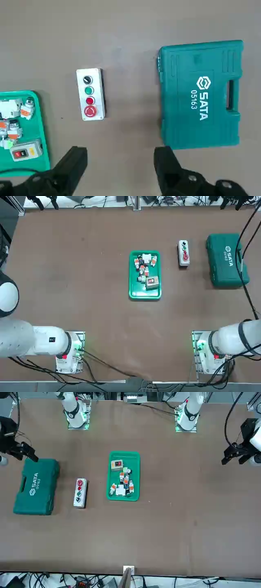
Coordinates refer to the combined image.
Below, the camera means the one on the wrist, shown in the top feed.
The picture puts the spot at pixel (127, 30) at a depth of 53.5 centimeters.
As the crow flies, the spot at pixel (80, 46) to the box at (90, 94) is 17.9 centimeters.
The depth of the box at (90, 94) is 50.7 centimeters.
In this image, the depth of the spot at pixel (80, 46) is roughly 54.8 centimeters.
